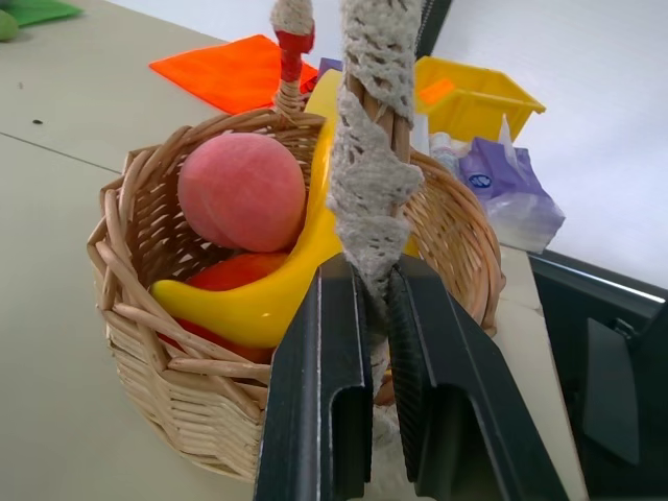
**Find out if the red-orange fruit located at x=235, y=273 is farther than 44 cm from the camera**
No.

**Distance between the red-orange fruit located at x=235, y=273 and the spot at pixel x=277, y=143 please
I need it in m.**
Around 0.076 m.

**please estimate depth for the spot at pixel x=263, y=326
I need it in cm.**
Around 16.3 cm.

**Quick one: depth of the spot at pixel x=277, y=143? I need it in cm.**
Around 22.9 cm.

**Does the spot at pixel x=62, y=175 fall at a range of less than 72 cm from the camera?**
Yes.

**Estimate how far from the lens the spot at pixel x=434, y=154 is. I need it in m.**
Around 0.445 m.

